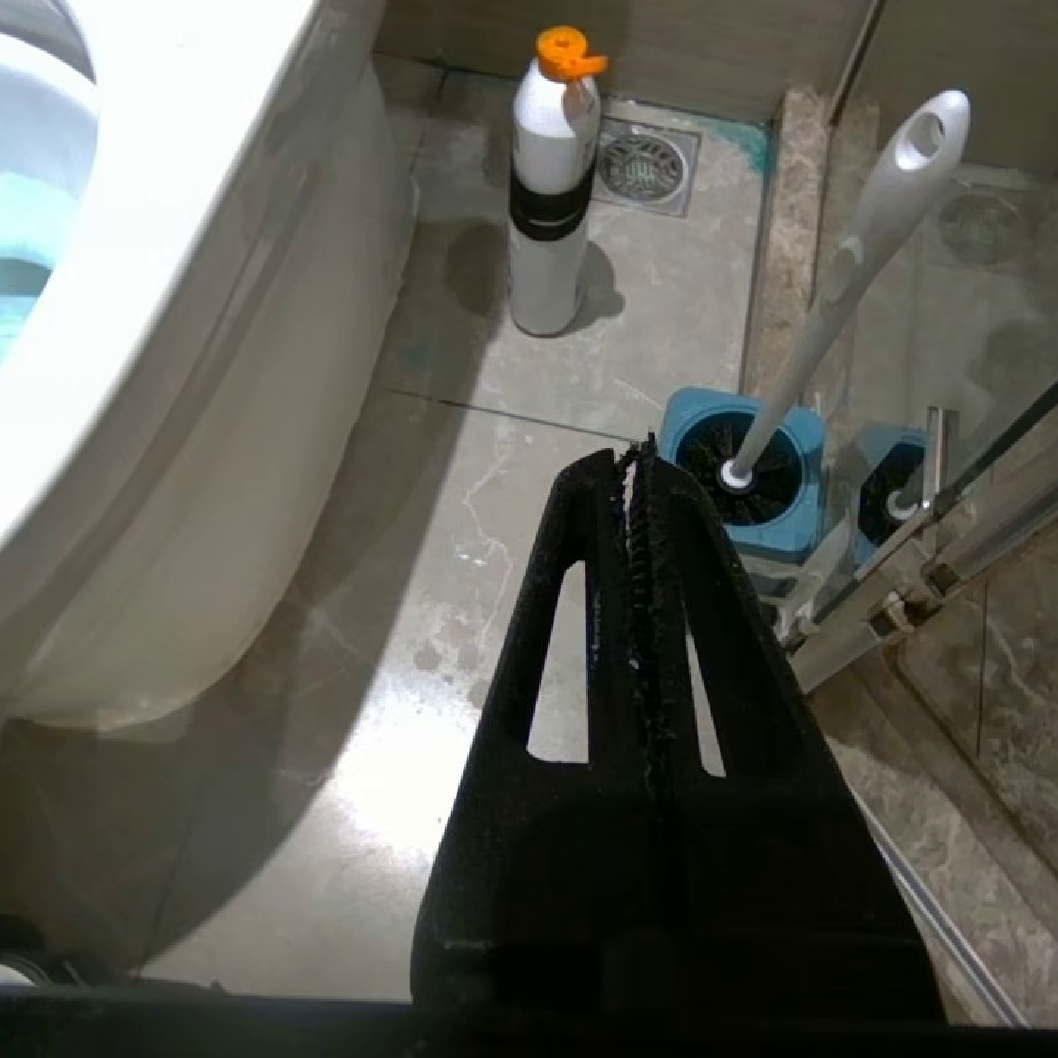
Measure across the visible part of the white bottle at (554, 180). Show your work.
Real span ≈ 5.4 cm
Edges: (512, 176), (589, 185)
Span in the image = √((589 − 512)² + (185 − 176)²) = 78 px
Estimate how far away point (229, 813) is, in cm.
65.3
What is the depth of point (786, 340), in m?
0.754
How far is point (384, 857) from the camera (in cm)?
64.5
